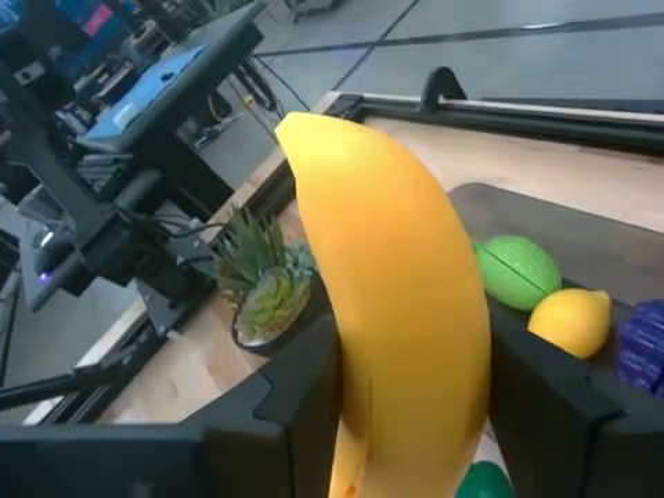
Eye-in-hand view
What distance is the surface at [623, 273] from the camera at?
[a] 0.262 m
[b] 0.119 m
[a]
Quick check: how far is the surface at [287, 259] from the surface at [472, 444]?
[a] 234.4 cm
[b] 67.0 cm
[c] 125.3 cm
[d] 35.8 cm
[d]
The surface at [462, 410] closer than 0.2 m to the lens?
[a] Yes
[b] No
[a]
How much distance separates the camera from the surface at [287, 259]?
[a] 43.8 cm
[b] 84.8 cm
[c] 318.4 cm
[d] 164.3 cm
[a]
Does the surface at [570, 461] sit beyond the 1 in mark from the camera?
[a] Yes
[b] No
[a]
